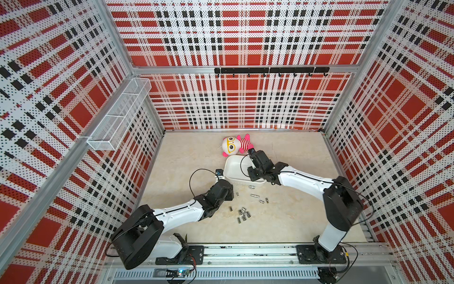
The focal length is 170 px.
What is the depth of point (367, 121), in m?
0.891
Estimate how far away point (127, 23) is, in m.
0.769
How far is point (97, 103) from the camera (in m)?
0.700
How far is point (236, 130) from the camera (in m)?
1.313
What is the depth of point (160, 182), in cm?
98.7
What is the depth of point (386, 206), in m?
0.781
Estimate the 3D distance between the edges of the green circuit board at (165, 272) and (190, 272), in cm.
12.5
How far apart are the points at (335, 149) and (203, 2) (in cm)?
111.7
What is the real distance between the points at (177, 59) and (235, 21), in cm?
33.9
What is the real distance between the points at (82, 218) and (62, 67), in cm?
52.3
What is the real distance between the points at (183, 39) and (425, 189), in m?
1.155
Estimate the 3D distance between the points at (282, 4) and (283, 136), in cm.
71.5
